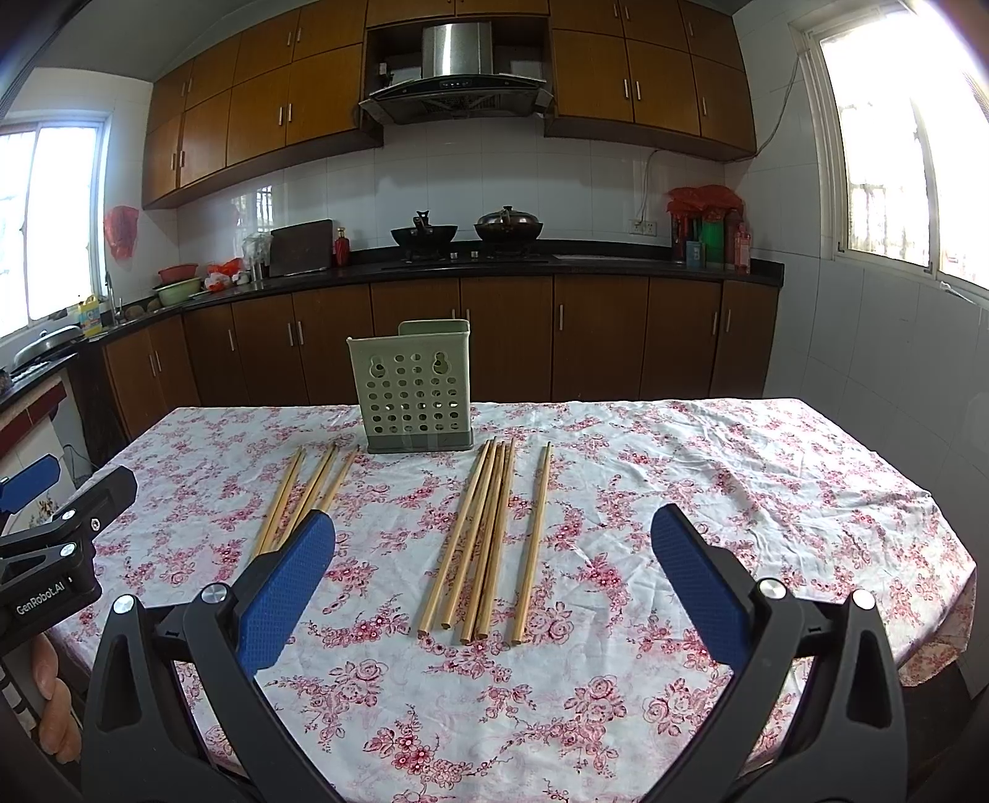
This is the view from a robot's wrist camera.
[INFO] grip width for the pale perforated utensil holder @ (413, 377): 12 cm
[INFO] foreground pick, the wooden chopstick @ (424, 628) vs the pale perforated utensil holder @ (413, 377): the wooden chopstick
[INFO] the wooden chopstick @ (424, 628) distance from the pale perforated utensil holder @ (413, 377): 26 cm
